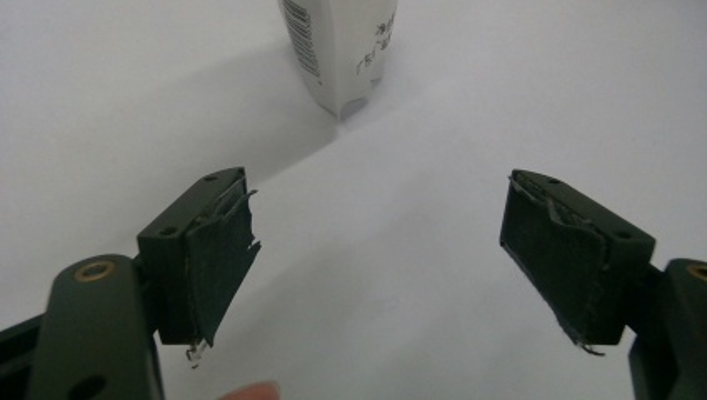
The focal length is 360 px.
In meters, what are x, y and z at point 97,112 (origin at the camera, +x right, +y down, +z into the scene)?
(-0.120, -0.041, 0.168)

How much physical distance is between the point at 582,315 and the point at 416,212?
0.085m

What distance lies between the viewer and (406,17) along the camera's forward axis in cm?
22.0

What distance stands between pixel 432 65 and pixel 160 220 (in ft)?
0.559

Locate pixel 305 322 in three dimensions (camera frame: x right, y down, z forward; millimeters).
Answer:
(-17, 44, 130)

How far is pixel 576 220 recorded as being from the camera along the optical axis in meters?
0.077

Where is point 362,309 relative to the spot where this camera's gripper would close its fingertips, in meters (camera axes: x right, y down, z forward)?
(-0.001, 0.045, 0.026)

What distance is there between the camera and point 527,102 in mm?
193

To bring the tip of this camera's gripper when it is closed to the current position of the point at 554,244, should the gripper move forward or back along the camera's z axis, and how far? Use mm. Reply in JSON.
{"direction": "back", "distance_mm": 25}

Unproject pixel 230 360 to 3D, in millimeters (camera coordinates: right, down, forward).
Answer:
(-42, 54, 122)

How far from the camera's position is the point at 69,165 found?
0.153 m

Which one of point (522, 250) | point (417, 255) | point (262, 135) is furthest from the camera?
point (262, 135)

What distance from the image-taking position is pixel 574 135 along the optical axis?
184mm

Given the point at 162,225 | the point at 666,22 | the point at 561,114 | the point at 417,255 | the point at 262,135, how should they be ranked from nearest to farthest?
1. the point at 162,225
2. the point at 417,255
3. the point at 262,135
4. the point at 561,114
5. the point at 666,22

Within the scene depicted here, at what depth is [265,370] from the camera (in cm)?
12.1

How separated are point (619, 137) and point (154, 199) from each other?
0.739ft

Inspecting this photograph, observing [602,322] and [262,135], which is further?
[262,135]

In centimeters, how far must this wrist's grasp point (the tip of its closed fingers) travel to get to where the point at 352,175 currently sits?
5.4

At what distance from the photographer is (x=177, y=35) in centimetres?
19.7

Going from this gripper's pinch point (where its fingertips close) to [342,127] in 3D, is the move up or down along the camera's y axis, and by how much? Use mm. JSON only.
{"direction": "up", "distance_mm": 30}

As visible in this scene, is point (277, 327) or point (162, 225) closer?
point (162, 225)

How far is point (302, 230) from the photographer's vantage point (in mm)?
147

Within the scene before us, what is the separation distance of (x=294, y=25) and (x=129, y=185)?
97 mm

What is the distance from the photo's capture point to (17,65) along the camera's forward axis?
0.177 m

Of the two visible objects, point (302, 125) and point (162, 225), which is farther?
point (302, 125)

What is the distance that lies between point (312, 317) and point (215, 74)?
0.132m

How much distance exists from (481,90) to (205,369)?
18.1 centimetres
